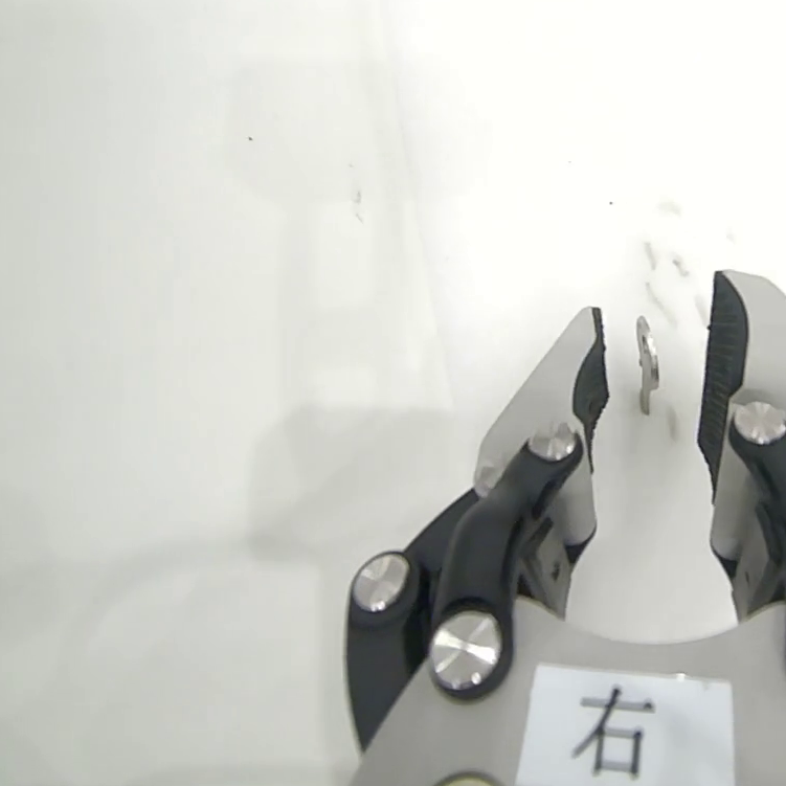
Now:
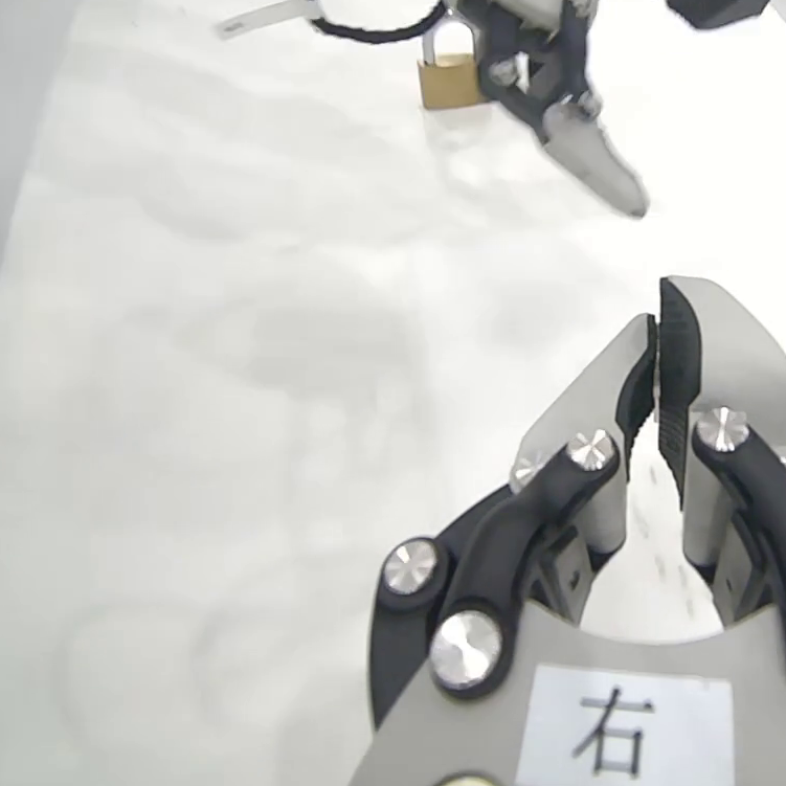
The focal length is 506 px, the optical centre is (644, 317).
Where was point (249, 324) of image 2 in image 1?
[171, 74]
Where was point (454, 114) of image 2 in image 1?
out of view
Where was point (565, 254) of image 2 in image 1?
[668, 23]
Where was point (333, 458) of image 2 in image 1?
[291, 300]
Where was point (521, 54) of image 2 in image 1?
out of view
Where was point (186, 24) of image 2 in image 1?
out of view
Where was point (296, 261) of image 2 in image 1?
out of view
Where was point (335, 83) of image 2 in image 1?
out of view
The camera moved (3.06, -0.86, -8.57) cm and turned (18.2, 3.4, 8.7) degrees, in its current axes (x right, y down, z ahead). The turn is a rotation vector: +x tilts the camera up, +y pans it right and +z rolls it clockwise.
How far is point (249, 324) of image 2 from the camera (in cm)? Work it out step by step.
Match in image 1: (171, 74)
Lens distortion: too large to triangulate
Estimated depth ≈ 22.7 cm
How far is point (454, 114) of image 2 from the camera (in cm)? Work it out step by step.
Match in image 1: out of view, so can't triangulate
Estimated depth ≈ 33.1 cm
